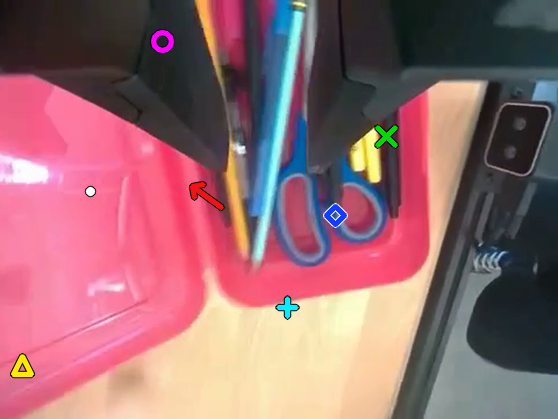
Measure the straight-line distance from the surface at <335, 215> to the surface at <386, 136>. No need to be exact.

Approximately 0.06m

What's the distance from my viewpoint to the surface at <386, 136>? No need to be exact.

Approximately 0.23m

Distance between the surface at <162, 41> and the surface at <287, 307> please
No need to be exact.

Approximately 0.23m

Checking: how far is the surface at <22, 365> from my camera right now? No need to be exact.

Approximately 0.27m

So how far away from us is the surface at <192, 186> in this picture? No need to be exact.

Approximately 0.23m

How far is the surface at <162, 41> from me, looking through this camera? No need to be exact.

Approximately 0.07m

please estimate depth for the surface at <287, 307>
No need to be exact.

Approximately 0.27m

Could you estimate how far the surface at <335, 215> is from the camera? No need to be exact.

Approximately 0.25m

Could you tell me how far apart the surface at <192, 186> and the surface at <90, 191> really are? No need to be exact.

Approximately 0.07m

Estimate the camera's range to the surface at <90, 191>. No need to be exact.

Approximately 0.24m

